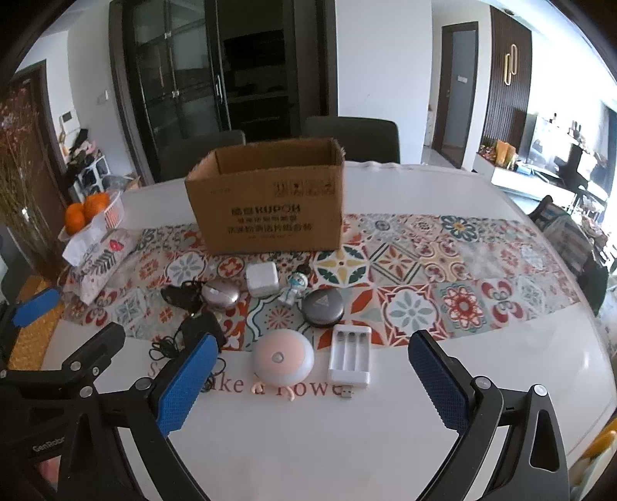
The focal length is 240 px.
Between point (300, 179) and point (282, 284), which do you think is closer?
point (300, 179)

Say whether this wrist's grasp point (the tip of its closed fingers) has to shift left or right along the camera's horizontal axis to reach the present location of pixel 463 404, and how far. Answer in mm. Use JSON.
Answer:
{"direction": "right", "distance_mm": 50}

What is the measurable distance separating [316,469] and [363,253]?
0.33 meters

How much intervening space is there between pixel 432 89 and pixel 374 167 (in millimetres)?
3296

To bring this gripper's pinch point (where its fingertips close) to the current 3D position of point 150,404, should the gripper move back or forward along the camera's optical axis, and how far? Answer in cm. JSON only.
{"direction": "back", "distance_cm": 7.3}

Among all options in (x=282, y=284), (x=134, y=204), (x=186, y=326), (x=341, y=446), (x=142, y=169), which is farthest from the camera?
(x=142, y=169)

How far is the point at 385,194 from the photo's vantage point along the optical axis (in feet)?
1.75

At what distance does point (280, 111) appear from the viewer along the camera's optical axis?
2.78m

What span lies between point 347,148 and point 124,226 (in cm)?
79.2

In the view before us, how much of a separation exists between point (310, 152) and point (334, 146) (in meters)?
0.05

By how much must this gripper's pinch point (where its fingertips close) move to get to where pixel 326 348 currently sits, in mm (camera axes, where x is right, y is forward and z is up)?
(17, 150, -65)

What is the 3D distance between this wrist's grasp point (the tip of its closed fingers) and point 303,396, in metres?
0.15

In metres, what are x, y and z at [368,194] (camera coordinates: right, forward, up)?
(0.132, 0.534, 0.168)

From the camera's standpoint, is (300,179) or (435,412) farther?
(300,179)

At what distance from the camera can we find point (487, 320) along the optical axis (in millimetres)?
282

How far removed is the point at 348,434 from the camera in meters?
0.20

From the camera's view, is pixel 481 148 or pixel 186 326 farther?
pixel 481 148

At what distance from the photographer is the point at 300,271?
362 millimetres

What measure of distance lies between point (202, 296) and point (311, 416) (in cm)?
21.8

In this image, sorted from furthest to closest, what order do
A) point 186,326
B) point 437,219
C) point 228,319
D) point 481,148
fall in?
point 481,148, point 437,219, point 228,319, point 186,326

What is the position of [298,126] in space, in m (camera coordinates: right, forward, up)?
(-0.098, 1.527, 1.016)

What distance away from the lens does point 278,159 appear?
0.41 meters

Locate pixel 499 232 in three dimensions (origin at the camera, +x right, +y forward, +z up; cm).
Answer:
(44.2, 42.8, 7.7)

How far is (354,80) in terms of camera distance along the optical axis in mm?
1076

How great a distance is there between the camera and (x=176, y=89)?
1.11 meters

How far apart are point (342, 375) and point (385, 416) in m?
0.07

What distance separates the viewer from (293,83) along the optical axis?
4.205ft
